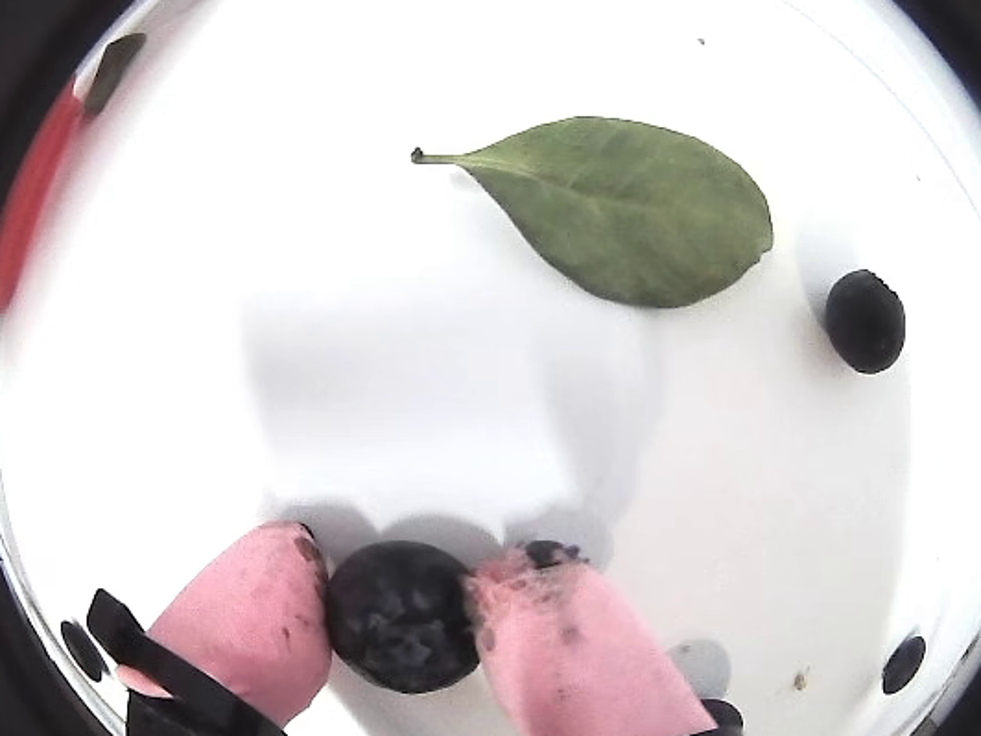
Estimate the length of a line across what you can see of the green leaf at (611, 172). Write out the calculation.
True size ≈ 3.2 cm
Opposite edges: (546, 260), (648, 124)
Size in pixels = √((648 - 546)² + (260 - 124)²) = 170 px
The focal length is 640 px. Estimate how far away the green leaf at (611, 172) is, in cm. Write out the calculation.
Depth = focal length × true size / size in pixels = 640 × 3.2 / 170 = 12.0 cm
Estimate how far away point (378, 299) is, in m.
0.120
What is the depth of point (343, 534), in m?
0.120
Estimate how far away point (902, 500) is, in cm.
12.8
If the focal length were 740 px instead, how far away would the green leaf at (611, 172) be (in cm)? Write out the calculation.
Depth = focal length × true size / size in pixels = 740 × 3.2 / 170 = 13.9 cm
